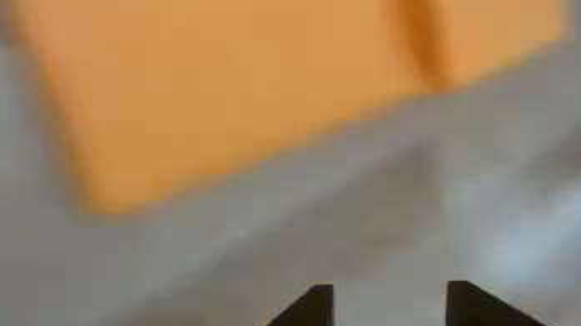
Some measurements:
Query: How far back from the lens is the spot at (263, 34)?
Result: ~20.3 centimetres
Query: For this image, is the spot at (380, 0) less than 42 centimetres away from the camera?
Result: yes
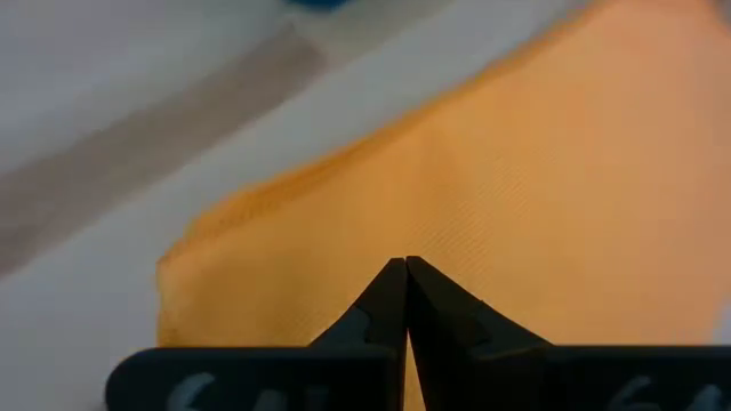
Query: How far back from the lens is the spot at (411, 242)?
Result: ~14.0 centimetres
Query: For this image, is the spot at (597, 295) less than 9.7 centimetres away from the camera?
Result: no
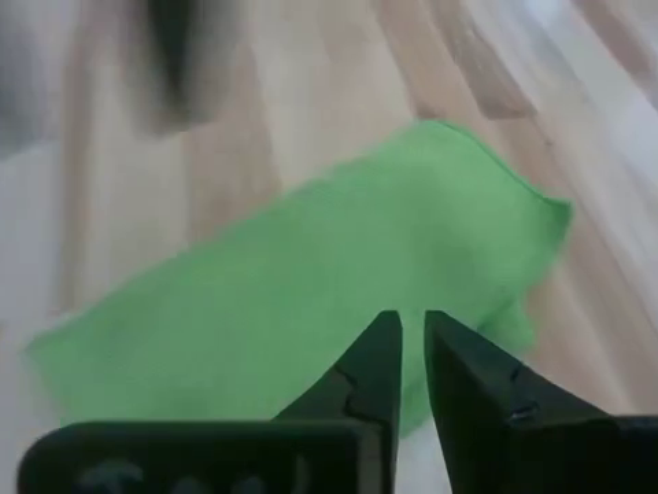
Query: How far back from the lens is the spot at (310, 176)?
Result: ~23.8 centimetres
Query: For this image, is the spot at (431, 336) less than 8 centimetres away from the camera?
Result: no
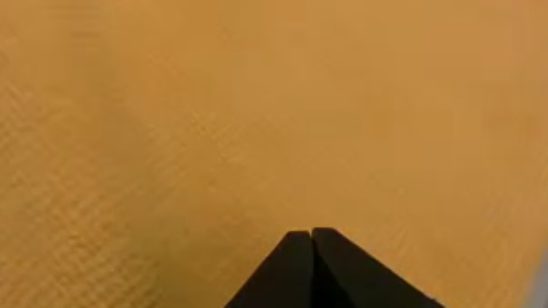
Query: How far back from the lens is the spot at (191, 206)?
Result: ~12.9 centimetres
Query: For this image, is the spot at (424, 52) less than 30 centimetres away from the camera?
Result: yes
